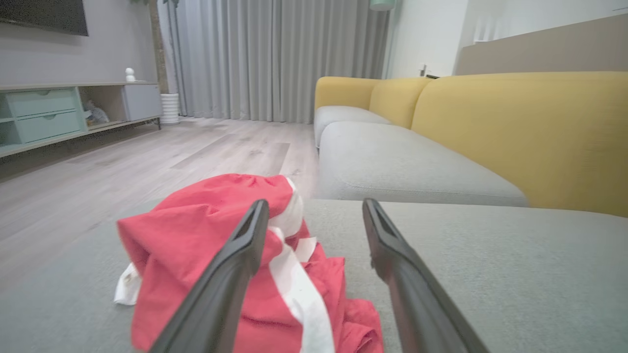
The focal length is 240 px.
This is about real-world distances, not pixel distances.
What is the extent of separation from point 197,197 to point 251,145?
2.062 metres

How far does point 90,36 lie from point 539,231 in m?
3.114

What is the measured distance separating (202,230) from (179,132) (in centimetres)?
271.3

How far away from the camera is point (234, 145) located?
7.067 feet

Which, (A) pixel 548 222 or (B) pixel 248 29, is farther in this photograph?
(B) pixel 248 29

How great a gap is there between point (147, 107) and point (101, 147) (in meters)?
0.640

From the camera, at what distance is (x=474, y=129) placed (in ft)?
3.215

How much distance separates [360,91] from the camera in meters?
2.627

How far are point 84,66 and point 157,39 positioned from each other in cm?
88.9

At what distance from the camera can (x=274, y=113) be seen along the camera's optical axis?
3524mm

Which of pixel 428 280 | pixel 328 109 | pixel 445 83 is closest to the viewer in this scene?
pixel 428 280

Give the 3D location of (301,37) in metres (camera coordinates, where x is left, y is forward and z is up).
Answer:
(0.173, 3.167, 2.016)

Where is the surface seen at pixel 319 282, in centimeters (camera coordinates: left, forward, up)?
(-0.4, 20.6, -8.1)

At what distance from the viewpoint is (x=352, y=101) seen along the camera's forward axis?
105.44 inches

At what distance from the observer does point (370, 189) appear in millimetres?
622

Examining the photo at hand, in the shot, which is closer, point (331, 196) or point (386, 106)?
point (331, 196)

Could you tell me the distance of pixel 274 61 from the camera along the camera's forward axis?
3267mm

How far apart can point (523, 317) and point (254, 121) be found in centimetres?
356.0

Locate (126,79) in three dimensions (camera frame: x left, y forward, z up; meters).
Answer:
(1.841, 2.279, 1.072)

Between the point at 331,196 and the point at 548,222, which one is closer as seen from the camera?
the point at 548,222

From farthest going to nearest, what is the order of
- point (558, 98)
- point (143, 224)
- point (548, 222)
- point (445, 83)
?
point (445, 83) → point (558, 98) → point (548, 222) → point (143, 224)

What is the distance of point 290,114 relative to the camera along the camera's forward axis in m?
3.541

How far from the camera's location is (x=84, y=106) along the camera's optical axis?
6.088 feet
